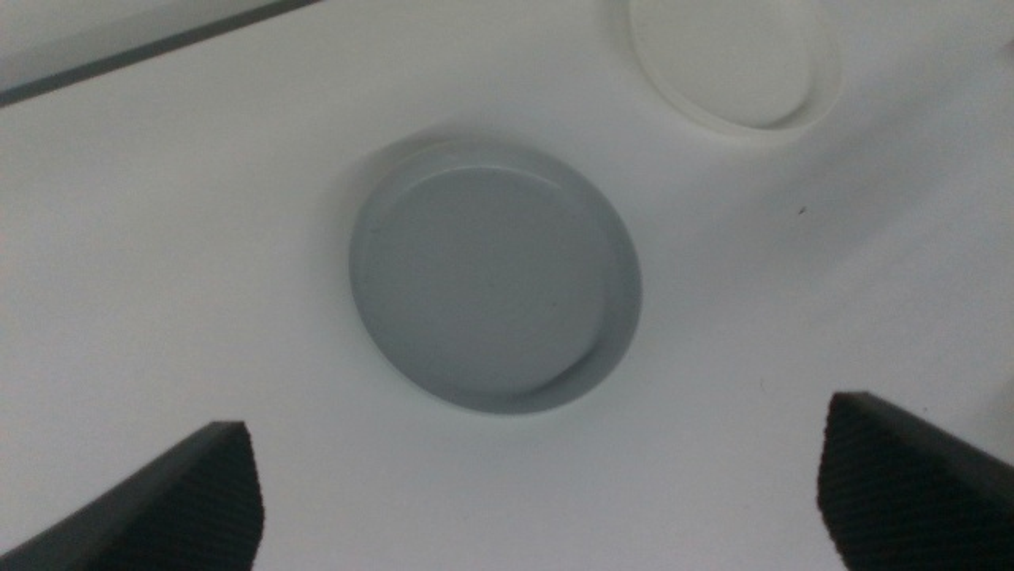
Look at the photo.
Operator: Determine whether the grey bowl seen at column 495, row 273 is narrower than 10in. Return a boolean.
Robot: True
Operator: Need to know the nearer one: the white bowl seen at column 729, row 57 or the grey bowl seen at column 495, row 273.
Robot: The grey bowl.
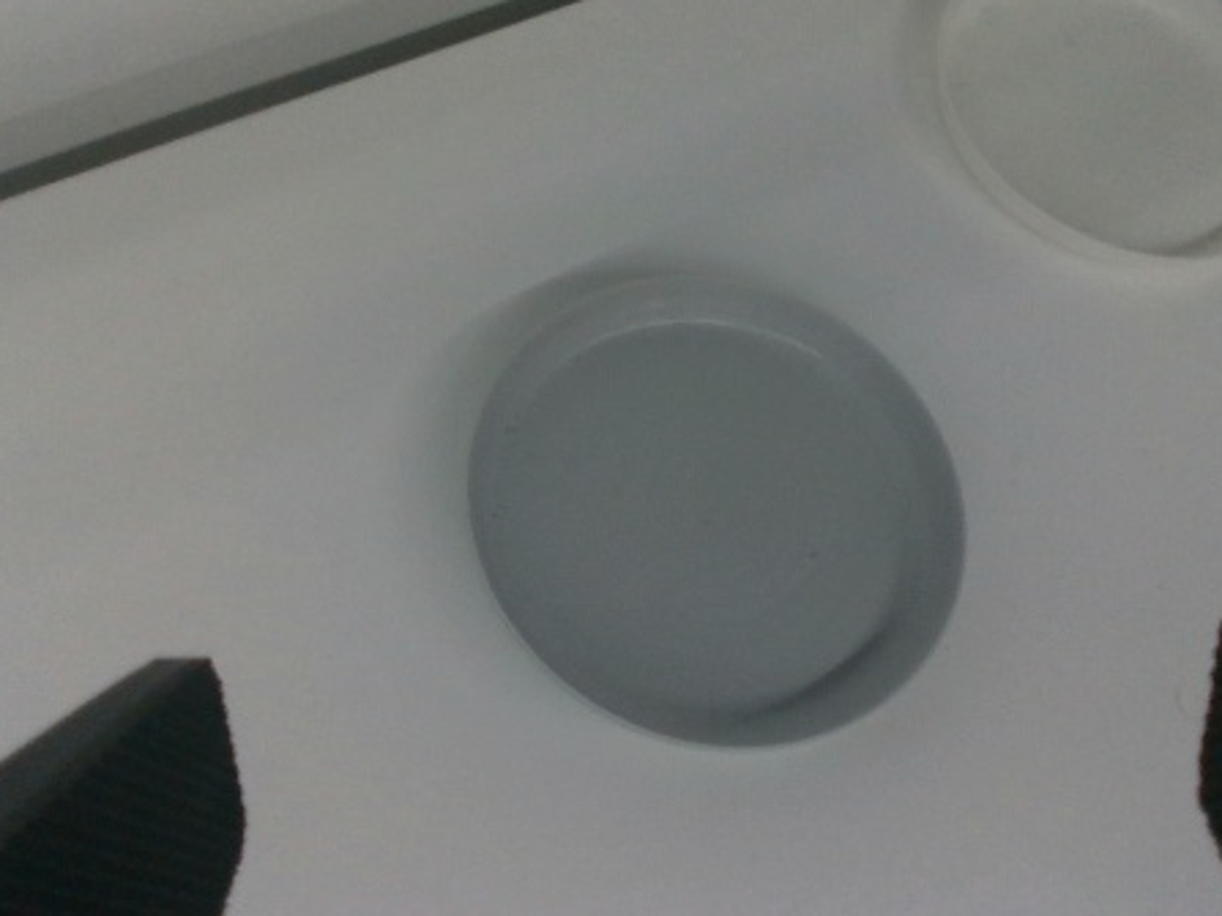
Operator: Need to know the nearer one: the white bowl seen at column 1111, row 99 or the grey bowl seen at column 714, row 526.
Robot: The grey bowl.
